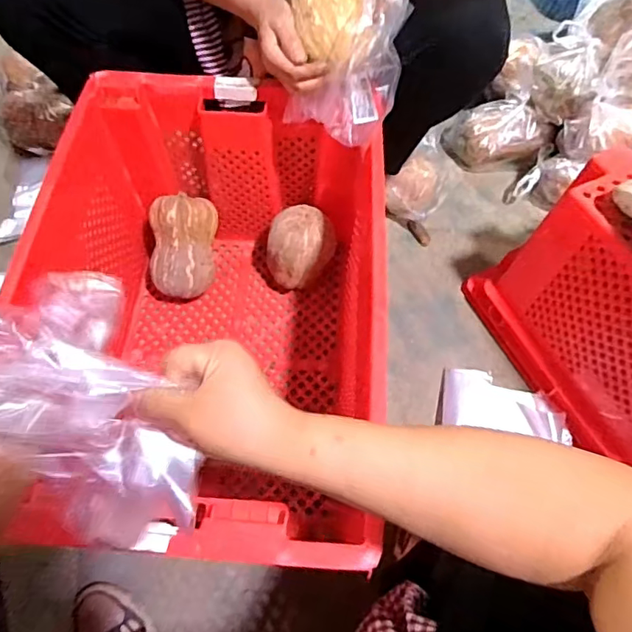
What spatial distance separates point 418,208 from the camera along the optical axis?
987 mm

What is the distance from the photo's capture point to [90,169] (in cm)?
75.2

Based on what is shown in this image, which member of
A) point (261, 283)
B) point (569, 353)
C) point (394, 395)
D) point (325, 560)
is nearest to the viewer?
point (325, 560)

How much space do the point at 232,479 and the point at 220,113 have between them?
549 millimetres

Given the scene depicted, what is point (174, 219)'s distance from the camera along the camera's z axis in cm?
85.1

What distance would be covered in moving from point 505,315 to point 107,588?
708mm

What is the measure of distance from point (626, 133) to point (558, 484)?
33.82 inches

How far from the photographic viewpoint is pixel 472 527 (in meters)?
0.300

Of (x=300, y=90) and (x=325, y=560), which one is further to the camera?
(x=300, y=90)

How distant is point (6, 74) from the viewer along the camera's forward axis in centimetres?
112.0

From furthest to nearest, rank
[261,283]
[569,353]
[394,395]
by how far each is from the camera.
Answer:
1. [261,283]
2. [394,395]
3. [569,353]

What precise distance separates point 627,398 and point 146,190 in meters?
0.814

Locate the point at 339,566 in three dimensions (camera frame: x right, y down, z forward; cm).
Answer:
(2.0, 21.7, 46.3)

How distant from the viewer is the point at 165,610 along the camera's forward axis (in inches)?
28.28

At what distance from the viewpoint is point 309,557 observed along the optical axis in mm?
467

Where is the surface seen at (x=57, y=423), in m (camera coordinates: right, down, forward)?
(-0.158, 0.066, 0.320)

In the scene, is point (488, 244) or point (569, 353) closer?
point (569, 353)

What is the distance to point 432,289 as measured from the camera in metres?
0.981

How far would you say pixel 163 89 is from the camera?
781mm

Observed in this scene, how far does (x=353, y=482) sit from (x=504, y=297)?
0.633m

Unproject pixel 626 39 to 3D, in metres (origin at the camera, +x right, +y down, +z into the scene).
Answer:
(0.531, -0.475, 0.906)

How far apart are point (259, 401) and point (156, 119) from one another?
0.633 meters

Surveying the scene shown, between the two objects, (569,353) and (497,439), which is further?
(569,353)
